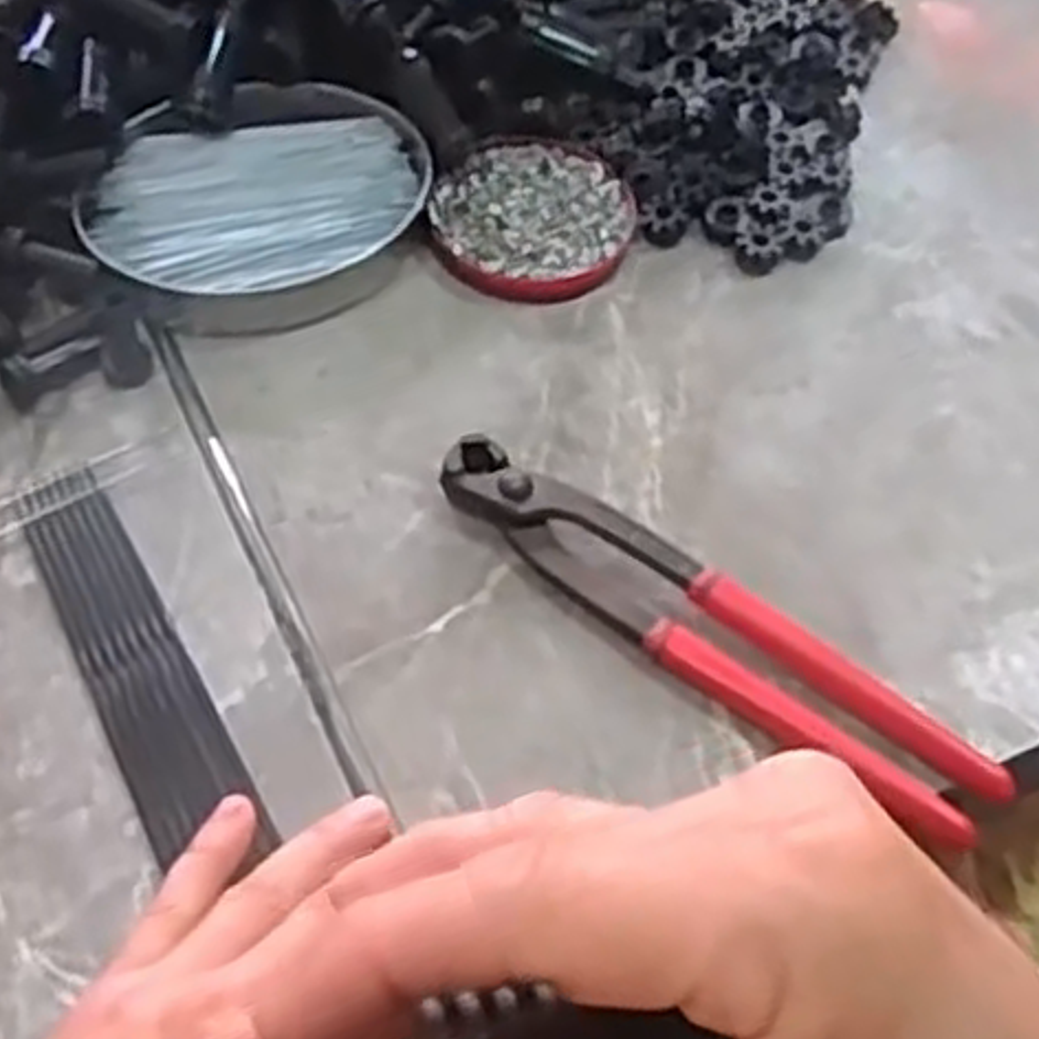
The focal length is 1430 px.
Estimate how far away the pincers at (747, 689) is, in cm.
46.5
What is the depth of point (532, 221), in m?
0.57
